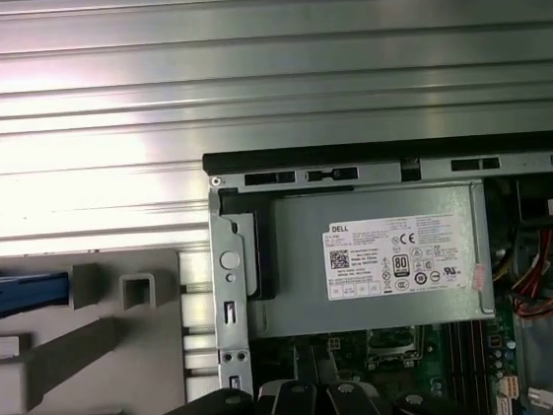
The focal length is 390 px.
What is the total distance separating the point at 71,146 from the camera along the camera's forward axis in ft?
1.262

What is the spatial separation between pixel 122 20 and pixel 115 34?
0.016 metres

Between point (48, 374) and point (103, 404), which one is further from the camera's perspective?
point (103, 404)

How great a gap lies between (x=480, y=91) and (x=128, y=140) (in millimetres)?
351

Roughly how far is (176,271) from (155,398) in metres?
0.119

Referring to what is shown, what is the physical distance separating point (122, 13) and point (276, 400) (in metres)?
0.409

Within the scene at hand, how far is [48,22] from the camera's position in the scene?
1.290 ft

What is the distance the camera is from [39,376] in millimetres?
244

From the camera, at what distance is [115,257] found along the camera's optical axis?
1.219 feet

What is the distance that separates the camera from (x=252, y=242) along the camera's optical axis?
0.204m

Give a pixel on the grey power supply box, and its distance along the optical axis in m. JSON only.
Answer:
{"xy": [386, 260], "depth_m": 0.215}

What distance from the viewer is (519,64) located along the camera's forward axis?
0.384 m

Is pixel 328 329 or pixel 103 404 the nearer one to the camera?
pixel 328 329

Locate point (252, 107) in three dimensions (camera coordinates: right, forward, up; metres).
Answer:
(-0.023, 0.384, 0.097)

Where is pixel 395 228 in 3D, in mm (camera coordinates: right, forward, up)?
(67, 216, -12)

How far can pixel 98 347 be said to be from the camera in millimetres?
334

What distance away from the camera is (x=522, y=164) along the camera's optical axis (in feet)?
0.683

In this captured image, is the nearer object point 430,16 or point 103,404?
point 103,404
